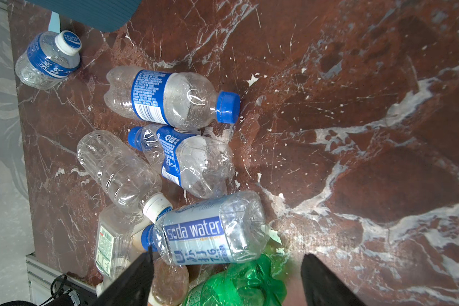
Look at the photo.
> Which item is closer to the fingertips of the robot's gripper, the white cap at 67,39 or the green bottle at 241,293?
green bottle
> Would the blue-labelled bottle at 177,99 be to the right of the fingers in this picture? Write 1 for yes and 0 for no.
0
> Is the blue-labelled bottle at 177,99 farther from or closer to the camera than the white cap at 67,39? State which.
closer
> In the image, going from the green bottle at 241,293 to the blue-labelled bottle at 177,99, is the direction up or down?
up
